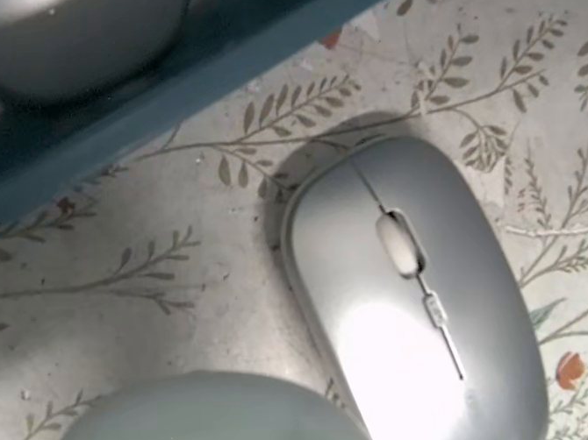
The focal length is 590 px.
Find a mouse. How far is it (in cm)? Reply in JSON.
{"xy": [403, 282], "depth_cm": 14.9}
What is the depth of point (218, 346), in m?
0.163
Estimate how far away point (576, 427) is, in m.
0.198
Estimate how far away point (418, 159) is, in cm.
15.5
